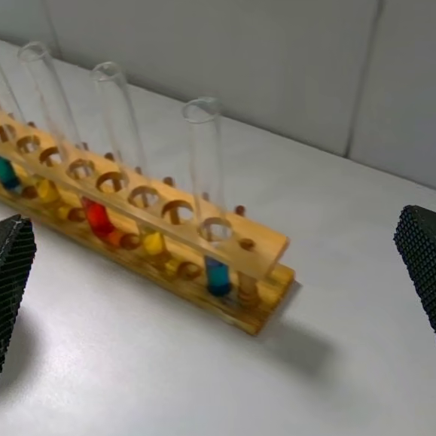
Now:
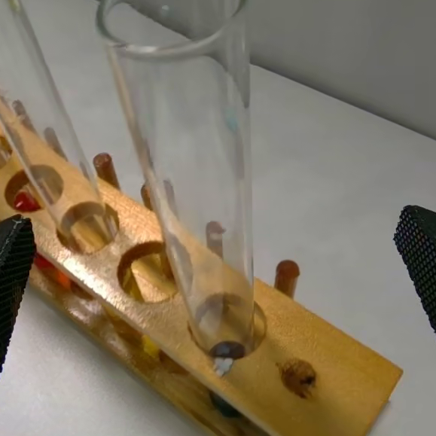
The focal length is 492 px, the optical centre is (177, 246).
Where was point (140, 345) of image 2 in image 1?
[165, 268]
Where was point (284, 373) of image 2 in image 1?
[240, 243]
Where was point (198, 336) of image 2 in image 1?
[203, 232]
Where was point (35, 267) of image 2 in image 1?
[96, 237]
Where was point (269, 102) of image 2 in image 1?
[222, 133]
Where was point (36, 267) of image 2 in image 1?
[96, 237]
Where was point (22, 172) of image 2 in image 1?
[102, 176]
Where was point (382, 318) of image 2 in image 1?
[296, 245]
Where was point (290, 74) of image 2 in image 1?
[233, 116]
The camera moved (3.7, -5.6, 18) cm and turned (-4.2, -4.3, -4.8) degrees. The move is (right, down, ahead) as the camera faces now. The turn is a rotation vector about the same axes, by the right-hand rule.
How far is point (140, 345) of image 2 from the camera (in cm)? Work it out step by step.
Same point in image 1: (165, 268)
Lens distortion: small
Corrected for the turn = (165, 268) rotated by (4.2, 4.3, 4.8) degrees = (202, 232)
Shift in y = 232 - 345 = -113 px
Pixels from centre = 232 - 246 = -14 px
Depth = (focal length × move down - pixels from centre × move ahead) / shift = (492 × (-5.6) - (-14) × 18) / (-113) = (-2755.2 - (-252)) / (-113) = -2503.2 / (-113) = 22.2 cm
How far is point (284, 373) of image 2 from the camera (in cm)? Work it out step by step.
Same point in image 1: (240, 243)
Lens distortion: small
Corrected for the turn = (240, 243) rotated by (4.2, 4.3, 4.8) degrees = (280, 214)
Shift in y = 214 - 373 = -159 px
Pixels from centre = 214 - 246 = -32 px
Depth = (focal length × move down - pixels from centre × move ahead) / shift = (492 × (-5.6) - (-32) × 18) / (-159) = (-2755.2 - (-576)) / (-159) = -2179.2 / (-159) = 13.7 cm
